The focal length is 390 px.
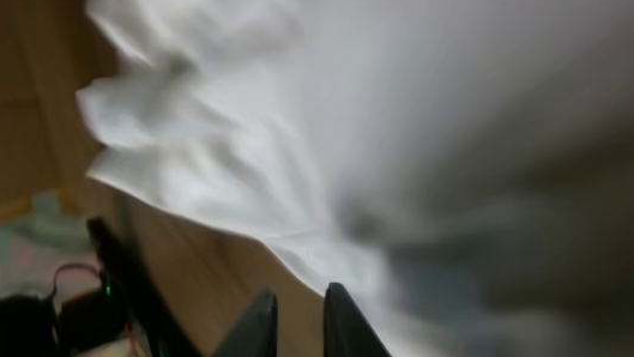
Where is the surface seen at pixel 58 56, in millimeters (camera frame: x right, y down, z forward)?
(-332, -156, 479)

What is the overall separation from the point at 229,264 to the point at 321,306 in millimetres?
85

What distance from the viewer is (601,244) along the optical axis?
0.078 meters

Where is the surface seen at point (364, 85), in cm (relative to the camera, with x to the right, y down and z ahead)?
(1.3, -2.5, 10.7)

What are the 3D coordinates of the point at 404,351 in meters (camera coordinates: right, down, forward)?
(0.029, 0.058, 0.131)

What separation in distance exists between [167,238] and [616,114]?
31.6 centimetres

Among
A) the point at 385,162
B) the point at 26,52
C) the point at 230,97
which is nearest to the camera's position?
the point at 385,162

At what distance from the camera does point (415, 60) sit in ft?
0.308

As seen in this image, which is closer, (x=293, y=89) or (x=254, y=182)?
(x=293, y=89)

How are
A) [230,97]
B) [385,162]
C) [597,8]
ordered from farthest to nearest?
1. [230,97]
2. [385,162]
3. [597,8]

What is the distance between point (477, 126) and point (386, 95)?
2.5 cm

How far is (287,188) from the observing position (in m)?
0.142

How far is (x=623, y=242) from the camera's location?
0.075m

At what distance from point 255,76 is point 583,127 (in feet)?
0.301

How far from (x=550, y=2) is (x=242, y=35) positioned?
9.0 centimetres

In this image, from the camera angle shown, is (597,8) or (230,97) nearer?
(597,8)

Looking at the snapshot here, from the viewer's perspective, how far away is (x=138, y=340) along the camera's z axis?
16.51 inches

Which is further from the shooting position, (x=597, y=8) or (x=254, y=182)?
(x=254, y=182)

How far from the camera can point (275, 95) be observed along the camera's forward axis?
127 mm

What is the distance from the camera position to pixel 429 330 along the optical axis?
4.71 inches

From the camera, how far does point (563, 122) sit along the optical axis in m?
0.076

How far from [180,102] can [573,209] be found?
5.05 inches

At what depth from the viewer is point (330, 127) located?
0.120 m
